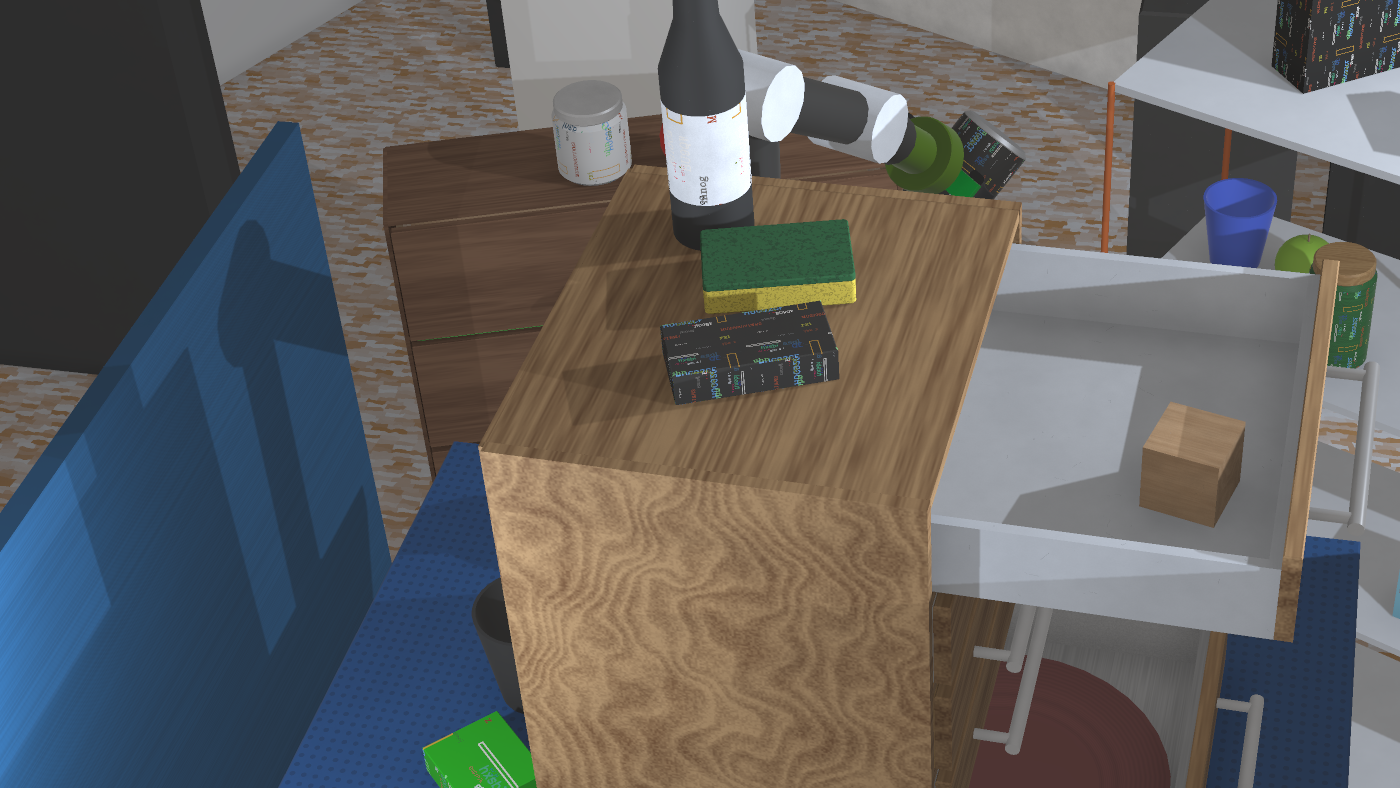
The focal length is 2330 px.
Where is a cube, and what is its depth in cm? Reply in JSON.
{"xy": [1191, 464], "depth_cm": 152.4}
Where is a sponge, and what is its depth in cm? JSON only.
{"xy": [777, 266], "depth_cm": 162.8}
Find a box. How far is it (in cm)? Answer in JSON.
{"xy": [749, 352], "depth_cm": 155.5}
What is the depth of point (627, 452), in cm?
152.3
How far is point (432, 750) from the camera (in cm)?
188.5
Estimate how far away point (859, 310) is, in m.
1.62
